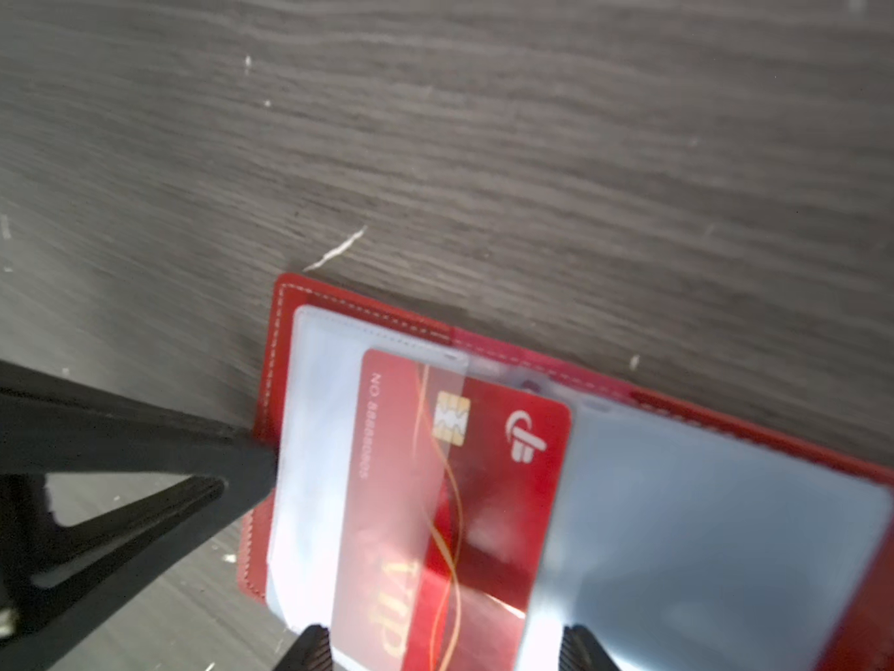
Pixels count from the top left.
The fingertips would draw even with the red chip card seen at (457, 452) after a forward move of 2.8 cm.
